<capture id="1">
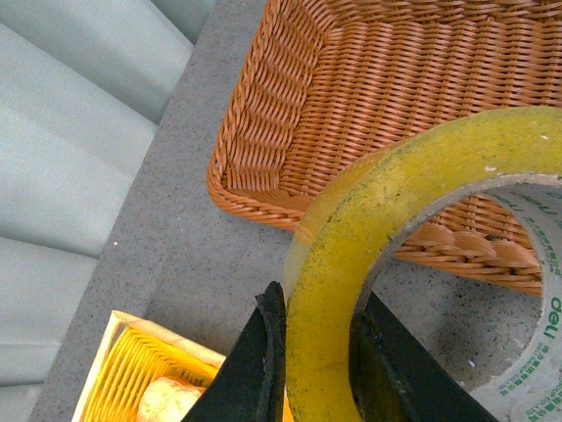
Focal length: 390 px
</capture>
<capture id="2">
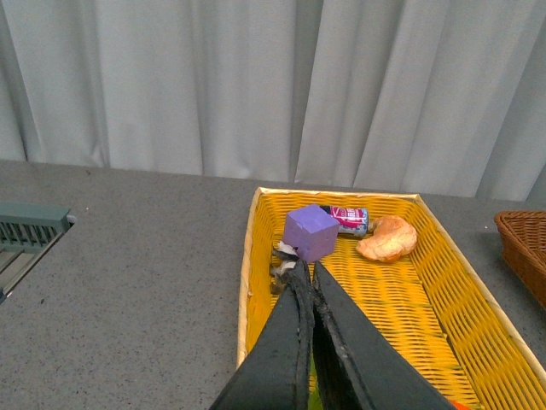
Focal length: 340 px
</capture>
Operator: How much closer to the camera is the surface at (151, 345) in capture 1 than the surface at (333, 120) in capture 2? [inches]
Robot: 13.3 inches
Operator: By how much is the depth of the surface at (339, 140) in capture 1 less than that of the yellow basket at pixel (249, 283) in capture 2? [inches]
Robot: 2.1 inches
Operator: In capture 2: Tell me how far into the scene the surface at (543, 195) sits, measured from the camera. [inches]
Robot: Approximately 29.6 inches
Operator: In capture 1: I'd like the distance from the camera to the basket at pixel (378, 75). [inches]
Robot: Approximately 13.6 inches
